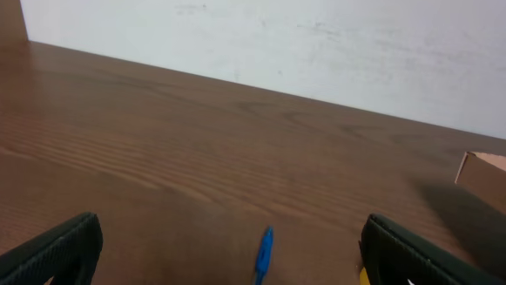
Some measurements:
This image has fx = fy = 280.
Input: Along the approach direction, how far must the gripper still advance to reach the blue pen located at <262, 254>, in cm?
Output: ~12.0 cm
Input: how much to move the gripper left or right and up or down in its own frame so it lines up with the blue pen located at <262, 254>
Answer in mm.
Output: right by 33 mm, down by 157 mm
